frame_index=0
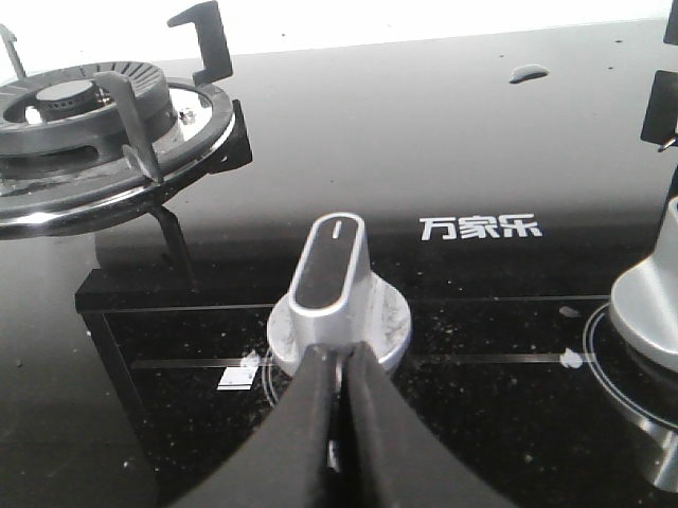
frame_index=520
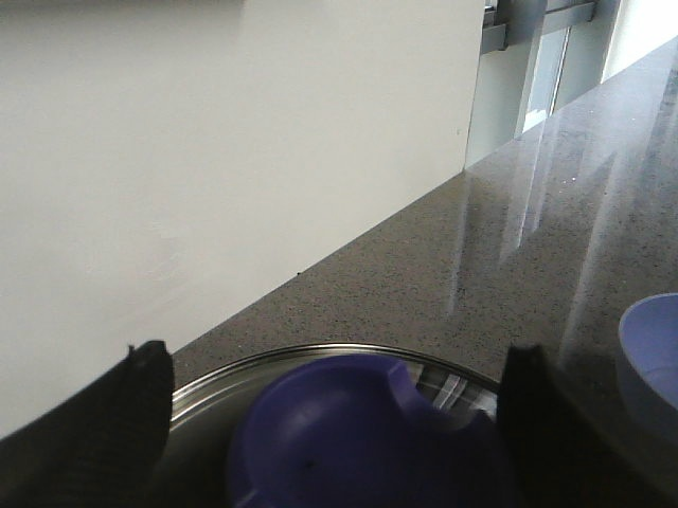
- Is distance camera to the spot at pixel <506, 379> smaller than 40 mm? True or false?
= false
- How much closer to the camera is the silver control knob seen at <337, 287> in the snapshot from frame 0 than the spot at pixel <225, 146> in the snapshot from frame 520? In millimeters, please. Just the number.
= 258
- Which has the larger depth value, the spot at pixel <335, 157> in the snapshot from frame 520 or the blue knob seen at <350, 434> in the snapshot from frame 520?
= spot at pixel <335, 157> in the snapshot from frame 520
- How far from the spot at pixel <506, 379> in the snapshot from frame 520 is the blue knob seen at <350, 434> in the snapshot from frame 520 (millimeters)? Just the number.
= 71
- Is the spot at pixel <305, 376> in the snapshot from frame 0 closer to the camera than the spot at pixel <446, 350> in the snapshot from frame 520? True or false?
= true
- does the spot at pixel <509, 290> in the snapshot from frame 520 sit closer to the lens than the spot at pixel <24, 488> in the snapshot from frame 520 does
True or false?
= false
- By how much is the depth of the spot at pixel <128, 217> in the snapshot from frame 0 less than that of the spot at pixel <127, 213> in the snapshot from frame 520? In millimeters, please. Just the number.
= 84
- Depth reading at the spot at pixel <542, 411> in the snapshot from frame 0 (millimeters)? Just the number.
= 144
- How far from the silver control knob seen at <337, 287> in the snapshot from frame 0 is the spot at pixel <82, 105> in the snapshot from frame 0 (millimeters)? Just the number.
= 244
